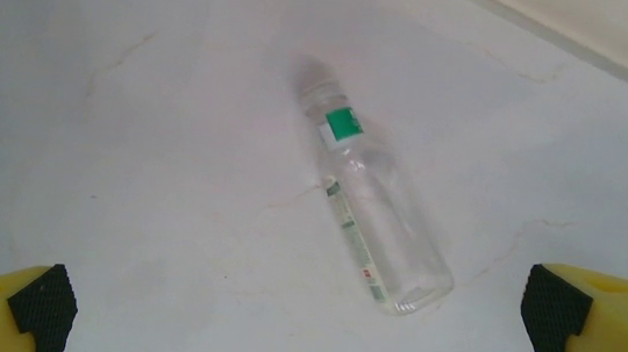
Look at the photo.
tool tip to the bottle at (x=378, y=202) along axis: 0.244 m
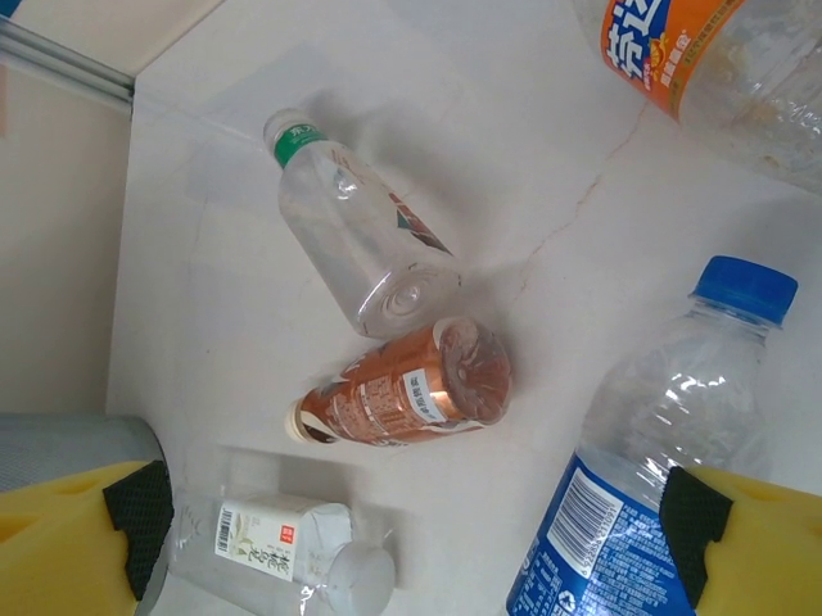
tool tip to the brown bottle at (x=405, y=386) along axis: 0.127 m
